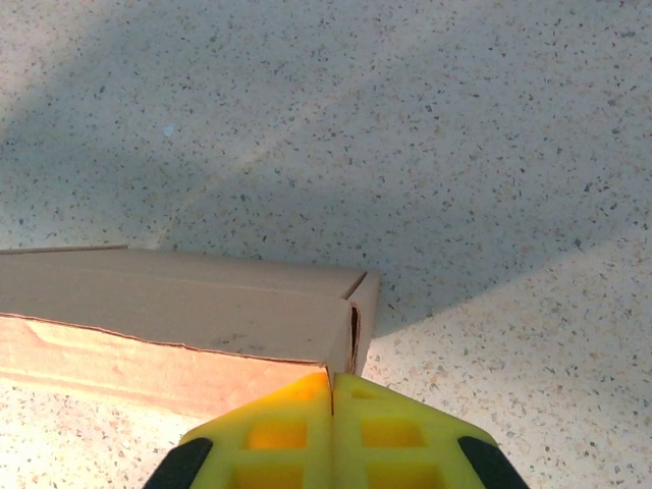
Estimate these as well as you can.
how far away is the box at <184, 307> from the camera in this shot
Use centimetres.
I'd estimate 14.2 cm.
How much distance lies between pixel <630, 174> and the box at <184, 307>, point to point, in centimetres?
Around 23.4 cm.
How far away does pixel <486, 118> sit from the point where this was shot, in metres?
I'd say 0.231 m.
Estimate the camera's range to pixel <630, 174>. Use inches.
Roughly 8.4 in.
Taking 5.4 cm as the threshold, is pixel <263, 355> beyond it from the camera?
Yes.
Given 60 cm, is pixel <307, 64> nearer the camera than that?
Yes.
